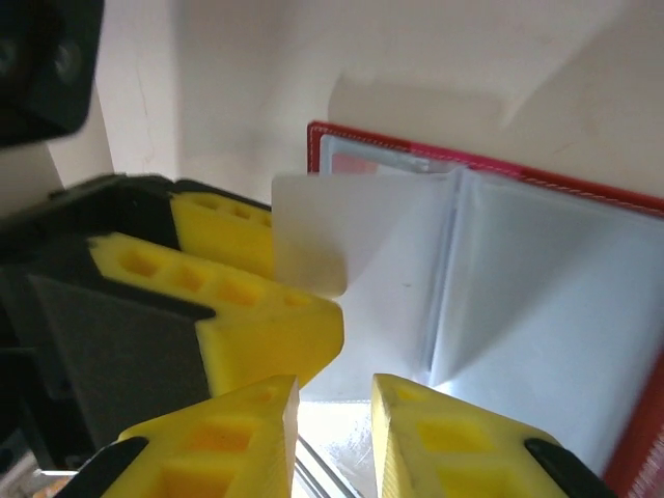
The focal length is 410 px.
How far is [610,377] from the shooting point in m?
0.107

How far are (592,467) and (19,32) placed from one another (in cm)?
18.7

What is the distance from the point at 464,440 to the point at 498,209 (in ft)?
0.239

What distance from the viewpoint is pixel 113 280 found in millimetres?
88

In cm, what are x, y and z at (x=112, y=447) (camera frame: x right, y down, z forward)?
(-3.3, 3.0, 6.1)

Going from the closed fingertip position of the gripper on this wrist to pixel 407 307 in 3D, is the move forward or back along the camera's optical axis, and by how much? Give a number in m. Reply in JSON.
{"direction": "forward", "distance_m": 0.056}

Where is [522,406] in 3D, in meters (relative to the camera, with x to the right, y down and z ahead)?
(0.062, 0.051, 0.130)

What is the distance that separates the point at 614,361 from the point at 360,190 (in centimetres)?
8.4

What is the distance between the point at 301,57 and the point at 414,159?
0.082 metres

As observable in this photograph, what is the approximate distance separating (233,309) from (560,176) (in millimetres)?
93

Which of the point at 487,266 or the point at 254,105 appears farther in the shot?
the point at 254,105

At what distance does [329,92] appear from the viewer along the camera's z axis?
0.179 m

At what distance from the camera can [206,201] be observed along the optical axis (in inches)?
5.75

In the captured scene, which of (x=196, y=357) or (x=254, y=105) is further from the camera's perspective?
(x=254, y=105)

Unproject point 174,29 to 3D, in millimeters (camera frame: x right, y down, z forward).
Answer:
(-113, -159, 293)

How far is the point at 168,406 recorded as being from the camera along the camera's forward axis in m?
0.092

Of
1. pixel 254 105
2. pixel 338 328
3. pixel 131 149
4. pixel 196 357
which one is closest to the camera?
pixel 196 357

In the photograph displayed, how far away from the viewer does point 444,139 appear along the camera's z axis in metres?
0.139

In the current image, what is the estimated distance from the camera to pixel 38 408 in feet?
0.333

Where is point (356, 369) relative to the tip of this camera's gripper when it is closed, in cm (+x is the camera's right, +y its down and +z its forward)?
(0.9, 1.4, 6.8)

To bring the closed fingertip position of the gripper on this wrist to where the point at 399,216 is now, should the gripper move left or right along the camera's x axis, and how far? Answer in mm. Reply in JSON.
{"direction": "right", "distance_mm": 22}

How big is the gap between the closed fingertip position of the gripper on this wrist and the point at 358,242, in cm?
5.5

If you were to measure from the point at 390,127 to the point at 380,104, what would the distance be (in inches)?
0.40

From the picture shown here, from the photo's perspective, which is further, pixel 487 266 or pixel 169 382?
pixel 487 266

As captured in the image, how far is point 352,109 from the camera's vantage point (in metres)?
0.170

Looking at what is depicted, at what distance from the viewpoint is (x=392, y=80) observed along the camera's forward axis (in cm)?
15.0

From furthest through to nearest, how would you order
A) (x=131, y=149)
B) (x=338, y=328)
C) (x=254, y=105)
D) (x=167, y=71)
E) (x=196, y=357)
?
(x=131, y=149) → (x=167, y=71) → (x=254, y=105) → (x=338, y=328) → (x=196, y=357)
